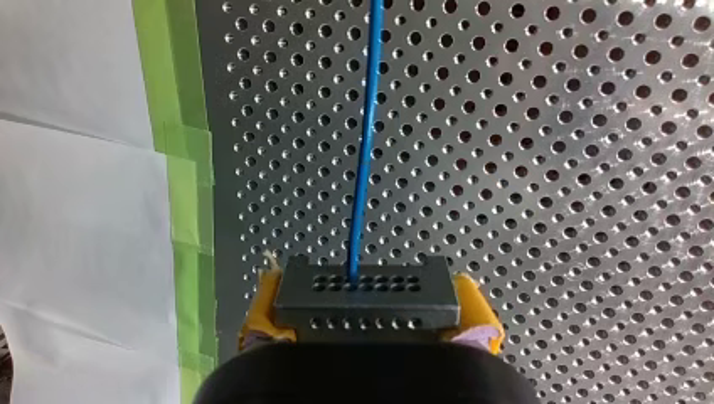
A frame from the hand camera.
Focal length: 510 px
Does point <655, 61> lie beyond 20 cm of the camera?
yes

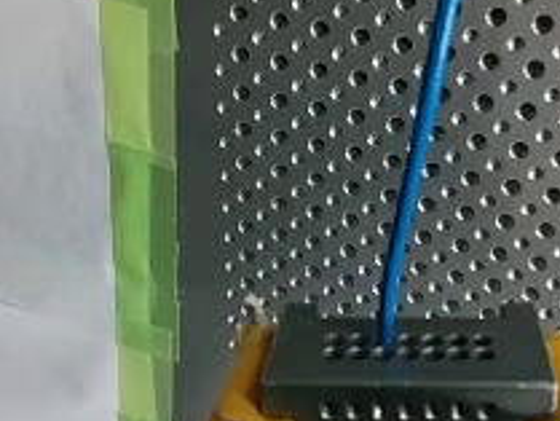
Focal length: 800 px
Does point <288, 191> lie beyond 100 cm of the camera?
no

